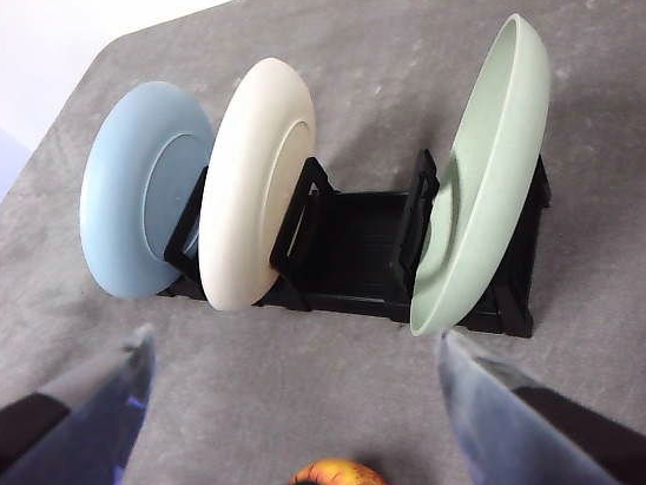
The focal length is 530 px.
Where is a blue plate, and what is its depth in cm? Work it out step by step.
Pixel: (136, 190)
Opposite edges: (114, 296), (167, 84)
Size in pixels = sqrt((167 - 114)**2 + (296 - 84)**2) = 219 px
True size ~ 18.4 cm
Depth = focal length * true size / size in pixels = 530 * 18.4 / 219 = 44.5 cm
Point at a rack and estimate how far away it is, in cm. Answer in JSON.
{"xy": [355, 250], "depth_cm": 46.5}
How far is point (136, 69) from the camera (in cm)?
89.7
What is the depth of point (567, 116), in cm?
43.5
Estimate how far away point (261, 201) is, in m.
0.353
